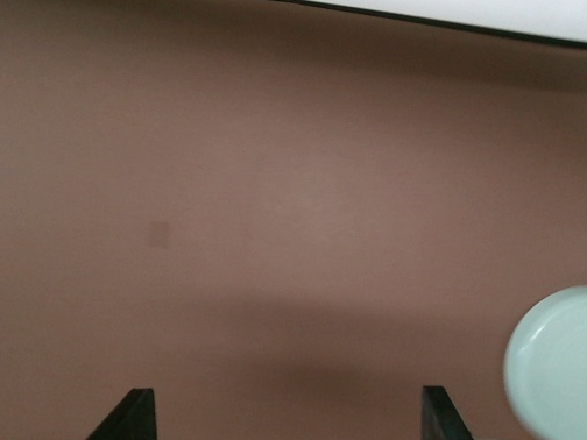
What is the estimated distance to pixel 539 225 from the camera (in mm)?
478

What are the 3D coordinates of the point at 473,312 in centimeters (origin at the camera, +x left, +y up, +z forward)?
(-19.6, -10.1, 47.9)

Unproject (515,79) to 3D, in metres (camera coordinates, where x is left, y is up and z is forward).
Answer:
(-0.245, 0.155, 0.485)

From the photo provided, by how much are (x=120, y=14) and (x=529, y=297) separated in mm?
554

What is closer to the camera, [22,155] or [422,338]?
[422,338]

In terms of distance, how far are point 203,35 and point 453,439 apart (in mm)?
500

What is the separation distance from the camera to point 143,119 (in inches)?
20.24

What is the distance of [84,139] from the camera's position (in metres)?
0.518

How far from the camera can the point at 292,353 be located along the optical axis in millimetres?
491

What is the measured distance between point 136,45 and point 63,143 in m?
0.138

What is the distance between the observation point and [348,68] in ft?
1.640

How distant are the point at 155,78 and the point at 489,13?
380mm

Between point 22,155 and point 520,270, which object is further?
point 22,155

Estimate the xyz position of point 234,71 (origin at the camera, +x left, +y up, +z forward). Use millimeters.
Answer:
(65, 165, 509)

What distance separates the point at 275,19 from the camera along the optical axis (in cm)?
50.8

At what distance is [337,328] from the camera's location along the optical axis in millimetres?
489

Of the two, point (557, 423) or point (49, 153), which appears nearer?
point (557, 423)

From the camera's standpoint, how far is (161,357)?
1.642 ft

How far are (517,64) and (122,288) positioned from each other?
0.502 metres

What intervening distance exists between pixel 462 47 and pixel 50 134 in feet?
1.546

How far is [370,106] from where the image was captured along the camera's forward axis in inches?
19.54
